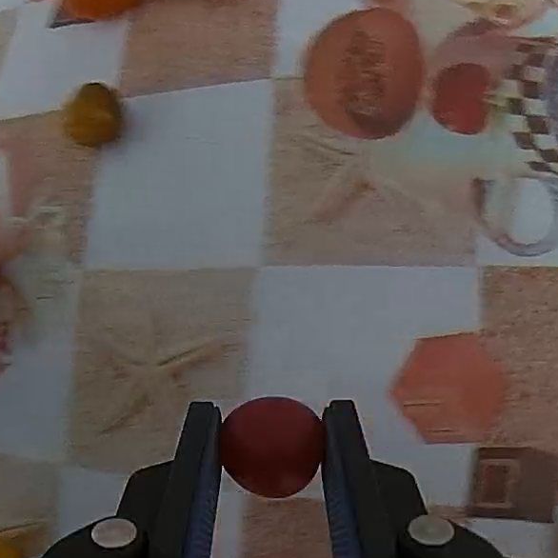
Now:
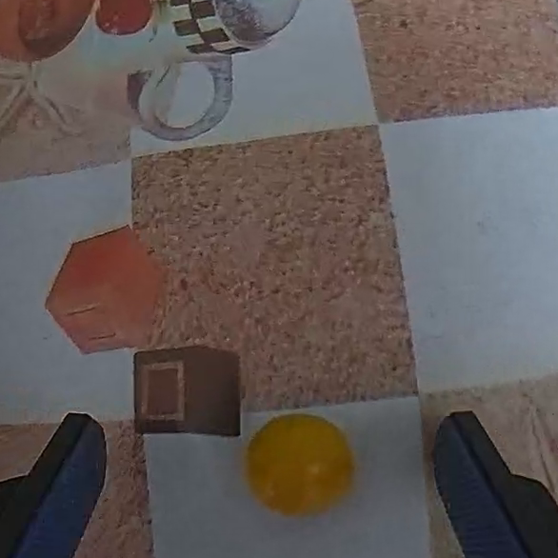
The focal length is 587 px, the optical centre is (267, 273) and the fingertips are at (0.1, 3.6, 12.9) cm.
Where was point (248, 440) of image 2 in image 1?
out of view
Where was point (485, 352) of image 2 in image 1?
out of view
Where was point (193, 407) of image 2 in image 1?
[520, 498]
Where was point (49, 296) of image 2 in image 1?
[392, 386]
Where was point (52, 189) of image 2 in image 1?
[393, 281]
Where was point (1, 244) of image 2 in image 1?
[334, 326]
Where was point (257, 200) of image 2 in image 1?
out of view
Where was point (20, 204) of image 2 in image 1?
[356, 289]
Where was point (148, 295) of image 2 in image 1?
[490, 399]
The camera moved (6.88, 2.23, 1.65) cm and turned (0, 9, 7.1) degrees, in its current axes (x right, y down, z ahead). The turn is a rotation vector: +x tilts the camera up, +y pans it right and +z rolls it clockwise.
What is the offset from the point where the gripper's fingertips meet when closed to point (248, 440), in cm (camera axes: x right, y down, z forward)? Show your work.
In image 1: out of view, so can't triangulate
Depth ≈ 12.9 cm
Right of the camera = (x - centre x) · depth / focal length = (248 - 267) · 12.9 / 587 = -0.4 cm
Down from the camera = (y - centre y) · depth / focal length = (440 - 273) · 12.9 / 587 = 3.7 cm
Offset = (right, down, depth) - fingertips = (-0.4, 3.7, 12.9) - (0.1, 3.6, 12.9) = (-0.5, 0.1, 0.0) cm
Between the fingers? yes
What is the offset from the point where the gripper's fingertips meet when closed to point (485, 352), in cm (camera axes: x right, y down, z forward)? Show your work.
In image 1: out of view, so can't triangulate
Depth ≈ 12.5 cm
Right of the camera ≈ 4.9 cm
Down from the camera ≈ 1.8 cm
Offset = (right, down, depth) - fingertips = (4.9, 1.8, 12.5) - (0.1, 3.6, 12.9) = (4.8, -1.8, -0.4) cm
Between the fingers? no
